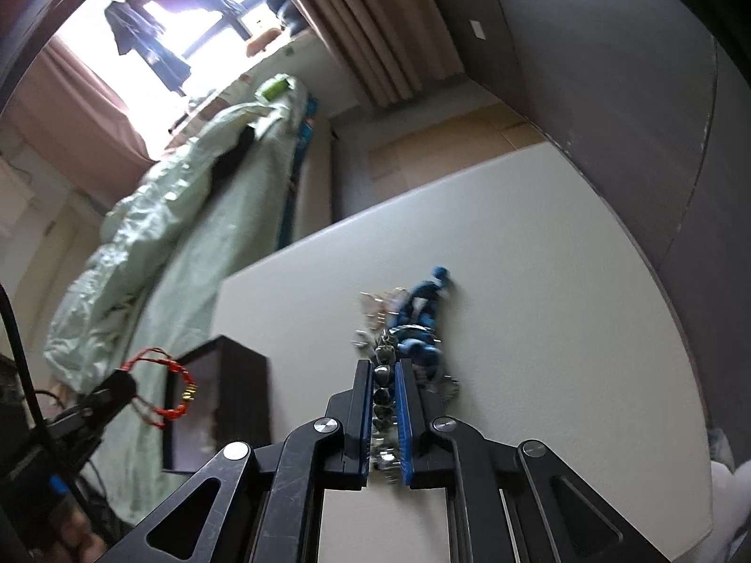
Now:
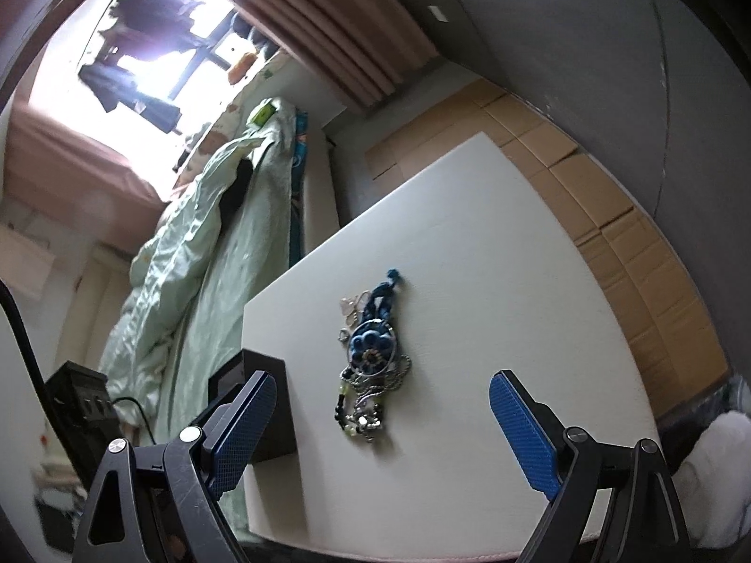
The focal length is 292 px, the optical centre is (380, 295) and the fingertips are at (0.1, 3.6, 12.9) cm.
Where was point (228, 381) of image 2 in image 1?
[197, 370]
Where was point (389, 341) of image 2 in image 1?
[437, 356]
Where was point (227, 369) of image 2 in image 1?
[197, 355]
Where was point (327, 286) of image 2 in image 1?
[337, 275]
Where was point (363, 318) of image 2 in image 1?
[396, 321]
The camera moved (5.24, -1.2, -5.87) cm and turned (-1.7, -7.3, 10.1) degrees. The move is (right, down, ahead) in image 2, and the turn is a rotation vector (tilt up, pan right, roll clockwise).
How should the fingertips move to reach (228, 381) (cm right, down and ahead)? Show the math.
In image 1: (197, 370)
Lens distortion: too large to triangulate
Depth ≈ 30.5 cm
Right of the camera ≈ -18.2 cm
Down from the camera ≈ 10.3 cm
From the fingertips = (right, down, depth) - fingertips = (-18.2, 10.3, 30.5) - (0.1, 3.6, 12.9) = (-18.3, 6.7, 17.6) cm
If I closed now, would that point be between the fingertips? no
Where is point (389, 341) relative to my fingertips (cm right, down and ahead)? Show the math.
In image 1: (437, 356)
Lens distortion: small
Corrected for the turn = (437, 356) rotated by (1.7, 7.3, -10.1) degrees = (486, 334)
Shift in x = 486 - 389 = 97 px
Pixels from centre = 486 - 380 = 106 px
Depth = (focal length · move right - pixels from centre · move ahead) / shift = (292 · 5.24 - 106 · (-5.87)) / 97 = (1530.08 - (-622.22)) / 97 = 2152.3 / 97 = 22.2 cm
Right of the camera = (x - centre x) · depth / focal length = (389 - 380) · 22.2 / 292 = 0.7 cm
Down from the camera = (y - centre y) · depth / focal length = (341 - 295) · 22.2 / 292 = 3.5 cm
From the fingertips = (right, down, depth) - fingertips = (0.7, 3.5, 22.2) - (0.1, 3.6, 12.9) = (0.6, -0.1, 9.3) cm
If I closed now, would that point be between the fingertips? no
